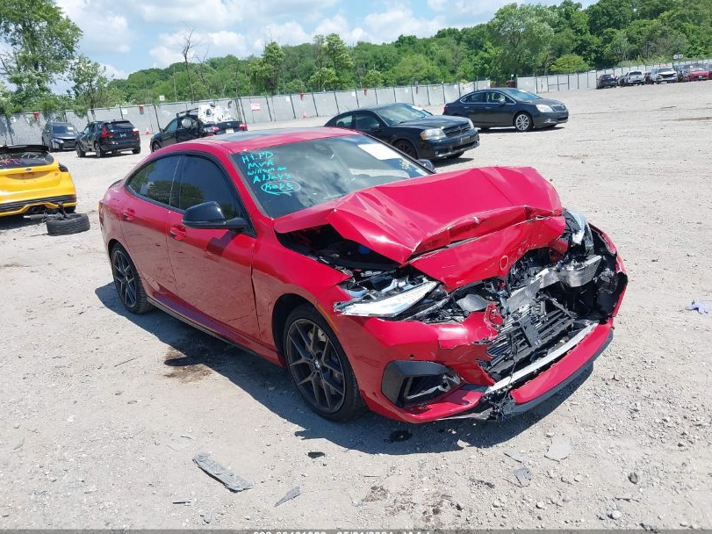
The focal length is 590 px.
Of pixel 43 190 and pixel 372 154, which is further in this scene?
pixel 43 190

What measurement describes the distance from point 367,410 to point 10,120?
48.2 metres

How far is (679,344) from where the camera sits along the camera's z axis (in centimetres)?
420

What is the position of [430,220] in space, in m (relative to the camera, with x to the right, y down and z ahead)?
(0.43, -0.27, 3.40)

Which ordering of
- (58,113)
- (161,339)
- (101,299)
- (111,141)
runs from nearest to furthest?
(161,339)
(101,299)
(111,141)
(58,113)

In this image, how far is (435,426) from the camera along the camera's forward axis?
3.58 meters

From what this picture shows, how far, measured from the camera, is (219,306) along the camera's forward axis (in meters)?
4.46

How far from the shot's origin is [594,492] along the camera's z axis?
2.88 meters

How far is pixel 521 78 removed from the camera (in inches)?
2594

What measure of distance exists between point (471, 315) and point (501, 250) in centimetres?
47

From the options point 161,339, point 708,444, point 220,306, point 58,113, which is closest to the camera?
point 708,444

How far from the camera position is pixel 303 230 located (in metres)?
3.75

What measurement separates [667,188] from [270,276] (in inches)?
293

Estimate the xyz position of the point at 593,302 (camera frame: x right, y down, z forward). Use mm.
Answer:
(1569, 235, 3945)

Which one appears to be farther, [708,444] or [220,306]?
[220,306]

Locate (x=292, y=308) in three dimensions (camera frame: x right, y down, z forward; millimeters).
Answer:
(-397, 262, 3733)

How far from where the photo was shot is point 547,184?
404 centimetres

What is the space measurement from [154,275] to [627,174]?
836 centimetres

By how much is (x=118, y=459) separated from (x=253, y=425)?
83cm

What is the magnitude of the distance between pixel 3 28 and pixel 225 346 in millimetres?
64297

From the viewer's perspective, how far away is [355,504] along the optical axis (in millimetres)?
2981

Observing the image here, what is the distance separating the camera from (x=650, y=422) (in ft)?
11.1
